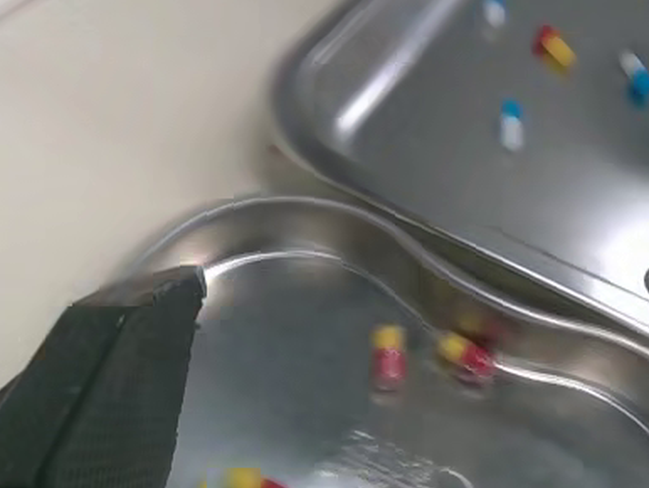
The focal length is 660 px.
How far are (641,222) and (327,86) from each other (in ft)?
0.395

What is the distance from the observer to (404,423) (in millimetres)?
178

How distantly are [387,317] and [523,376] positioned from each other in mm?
42

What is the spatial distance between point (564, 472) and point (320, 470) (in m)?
0.063

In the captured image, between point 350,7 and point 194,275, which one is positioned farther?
point 350,7

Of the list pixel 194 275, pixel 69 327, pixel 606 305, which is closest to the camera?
pixel 69 327

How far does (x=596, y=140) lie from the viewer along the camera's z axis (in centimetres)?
24.7

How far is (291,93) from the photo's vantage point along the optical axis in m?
0.219

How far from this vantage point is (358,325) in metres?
0.193

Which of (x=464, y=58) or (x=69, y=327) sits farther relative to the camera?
(x=464, y=58)

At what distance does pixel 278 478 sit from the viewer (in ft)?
0.551

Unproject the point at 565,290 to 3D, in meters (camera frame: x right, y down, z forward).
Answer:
(0.066, 0.013, 0.178)

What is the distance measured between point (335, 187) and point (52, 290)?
8.6cm

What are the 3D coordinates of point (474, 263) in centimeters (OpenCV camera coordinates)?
(4.3, 0.6, 18.6)

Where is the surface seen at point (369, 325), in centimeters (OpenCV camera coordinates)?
(1.3, 2.4, 19.3)

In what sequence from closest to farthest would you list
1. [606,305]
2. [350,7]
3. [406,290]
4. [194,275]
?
1. [194,275]
2. [606,305]
3. [406,290]
4. [350,7]

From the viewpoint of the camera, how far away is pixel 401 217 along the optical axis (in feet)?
0.636

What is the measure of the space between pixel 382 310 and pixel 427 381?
2.5cm

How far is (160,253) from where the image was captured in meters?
0.185

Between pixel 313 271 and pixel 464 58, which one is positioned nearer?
pixel 313 271

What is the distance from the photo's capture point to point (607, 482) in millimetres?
167

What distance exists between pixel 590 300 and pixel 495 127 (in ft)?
0.308

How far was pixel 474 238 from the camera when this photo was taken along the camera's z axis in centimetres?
18.7
